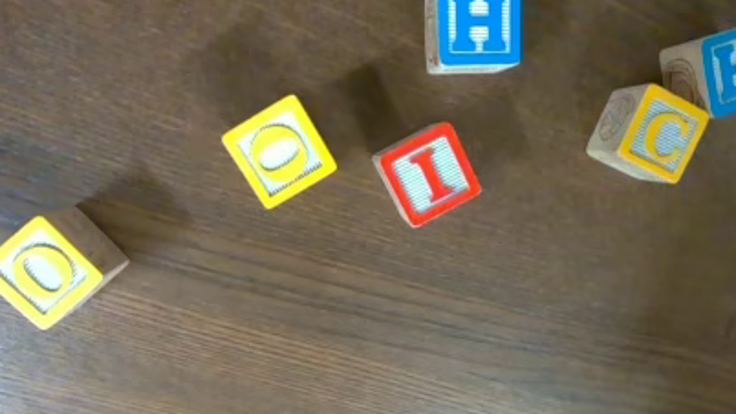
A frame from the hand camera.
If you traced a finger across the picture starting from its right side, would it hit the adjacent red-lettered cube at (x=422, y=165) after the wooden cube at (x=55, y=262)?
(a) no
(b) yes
(a)
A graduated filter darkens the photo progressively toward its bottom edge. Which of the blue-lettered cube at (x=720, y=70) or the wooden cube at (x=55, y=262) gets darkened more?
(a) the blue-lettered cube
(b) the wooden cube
(b)
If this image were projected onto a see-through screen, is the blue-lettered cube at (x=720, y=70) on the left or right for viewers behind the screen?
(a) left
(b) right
(a)
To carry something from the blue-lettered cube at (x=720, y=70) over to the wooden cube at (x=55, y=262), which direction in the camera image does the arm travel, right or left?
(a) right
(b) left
(b)
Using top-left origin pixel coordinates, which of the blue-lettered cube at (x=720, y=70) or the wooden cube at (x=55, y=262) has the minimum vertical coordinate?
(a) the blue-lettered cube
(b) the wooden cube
(a)
